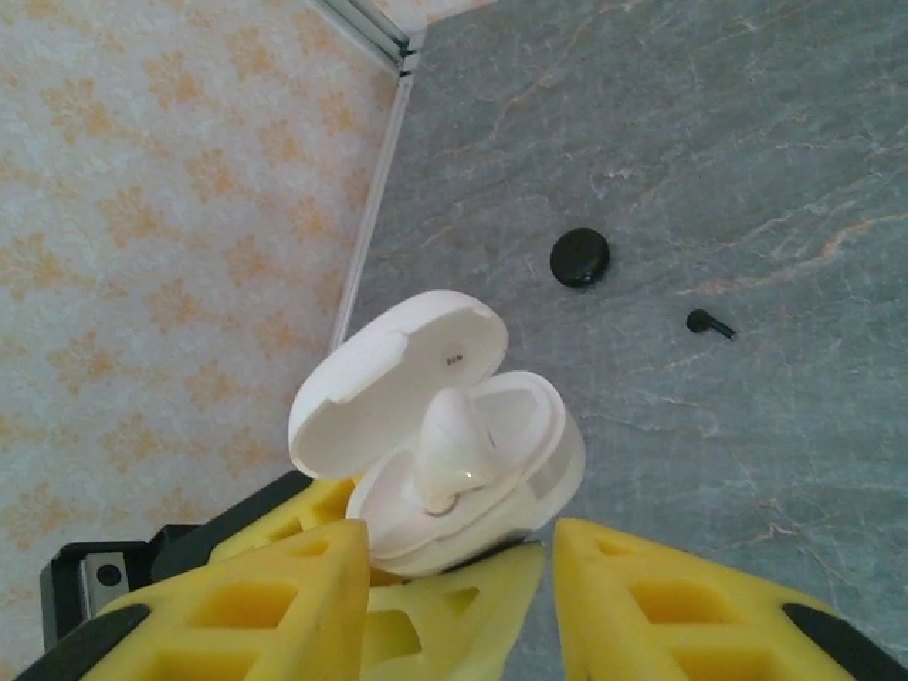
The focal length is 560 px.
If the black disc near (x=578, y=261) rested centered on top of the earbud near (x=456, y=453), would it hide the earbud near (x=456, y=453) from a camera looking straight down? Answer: Yes
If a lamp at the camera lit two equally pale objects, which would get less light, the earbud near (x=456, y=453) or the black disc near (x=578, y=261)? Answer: The black disc
